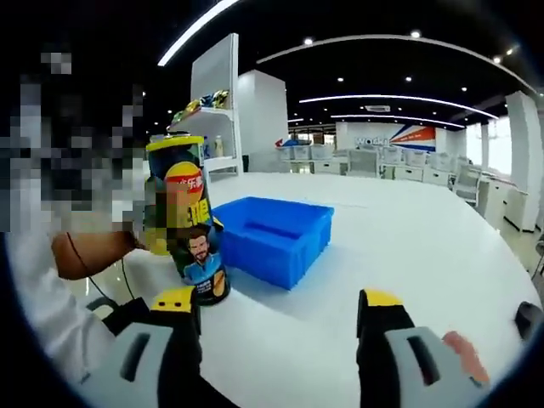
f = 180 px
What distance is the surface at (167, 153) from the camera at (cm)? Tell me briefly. Along the camera's viewing axis, the surface at (167, 153) is 14 cm out.
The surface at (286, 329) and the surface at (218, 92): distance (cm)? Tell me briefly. distance from the surface at (286, 329) to the surface at (218, 92) is roughly 150 cm
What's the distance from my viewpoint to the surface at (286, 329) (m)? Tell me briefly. From the viewpoint of this photo, the surface at (286, 329) is 0.17 m away.
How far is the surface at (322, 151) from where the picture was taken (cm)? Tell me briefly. The range from the camera to the surface at (322, 151) is 257 cm.
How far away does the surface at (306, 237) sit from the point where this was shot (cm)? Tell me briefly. From the viewpoint of this photo, the surface at (306, 237) is 23 cm away.
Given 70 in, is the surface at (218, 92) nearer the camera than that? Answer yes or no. yes
